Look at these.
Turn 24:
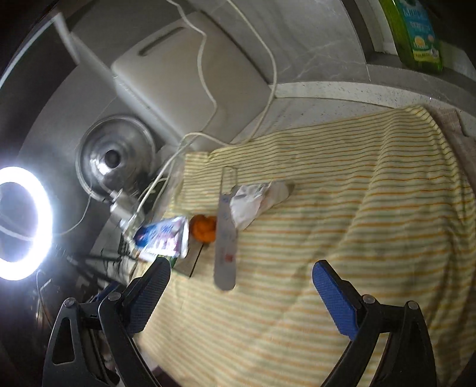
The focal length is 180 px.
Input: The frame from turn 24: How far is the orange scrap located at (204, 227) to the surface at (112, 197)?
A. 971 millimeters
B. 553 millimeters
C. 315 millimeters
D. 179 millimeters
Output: C. 315 millimeters
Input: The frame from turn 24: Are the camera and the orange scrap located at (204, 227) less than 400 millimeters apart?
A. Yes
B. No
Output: A. Yes
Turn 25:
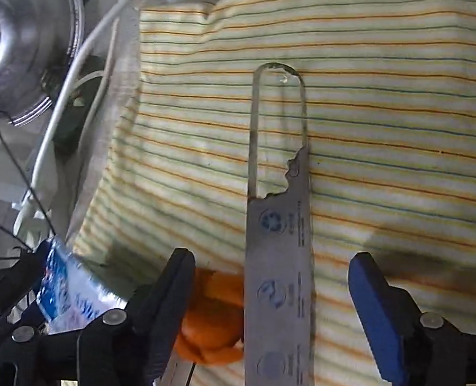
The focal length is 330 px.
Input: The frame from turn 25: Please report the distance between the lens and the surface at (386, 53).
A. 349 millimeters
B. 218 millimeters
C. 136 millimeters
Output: C. 136 millimeters
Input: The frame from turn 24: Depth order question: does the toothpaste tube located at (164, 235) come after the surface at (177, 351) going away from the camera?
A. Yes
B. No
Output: A. Yes
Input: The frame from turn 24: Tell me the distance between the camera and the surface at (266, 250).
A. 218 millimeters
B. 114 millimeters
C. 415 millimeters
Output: A. 218 millimeters
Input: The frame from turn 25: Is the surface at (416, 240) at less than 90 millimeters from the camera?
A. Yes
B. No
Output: B. No
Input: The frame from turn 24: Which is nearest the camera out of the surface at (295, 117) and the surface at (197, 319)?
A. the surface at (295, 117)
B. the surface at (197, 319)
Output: B. the surface at (197, 319)
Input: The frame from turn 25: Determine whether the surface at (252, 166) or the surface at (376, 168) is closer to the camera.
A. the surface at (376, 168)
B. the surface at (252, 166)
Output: A. the surface at (376, 168)
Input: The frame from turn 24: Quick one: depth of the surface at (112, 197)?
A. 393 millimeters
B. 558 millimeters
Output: A. 393 millimeters
